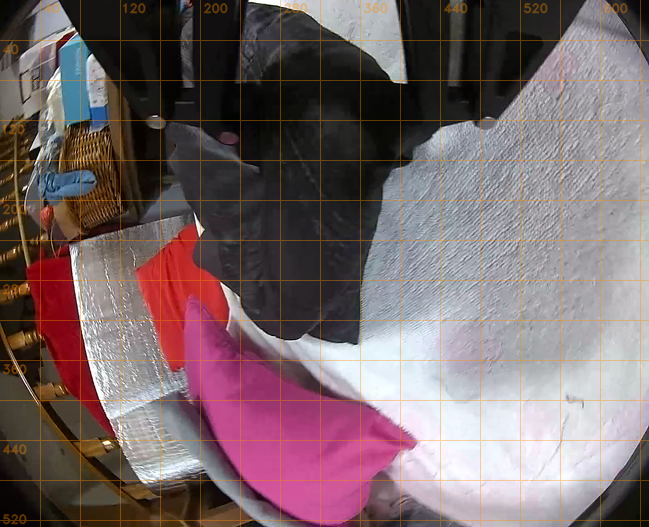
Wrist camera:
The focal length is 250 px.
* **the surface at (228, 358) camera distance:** 0.274 metres.
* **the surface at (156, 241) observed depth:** 0.856 metres.
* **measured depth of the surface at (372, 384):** 0.189 metres.
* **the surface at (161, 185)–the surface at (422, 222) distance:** 1.241 metres.
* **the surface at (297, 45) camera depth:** 0.070 metres.
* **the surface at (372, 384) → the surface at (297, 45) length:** 0.233 metres.
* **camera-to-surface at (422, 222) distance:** 0.118 metres.
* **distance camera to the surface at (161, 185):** 0.992 metres.
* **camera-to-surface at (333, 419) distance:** 0.196 metres.
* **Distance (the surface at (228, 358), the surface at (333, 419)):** 0.153 metres.
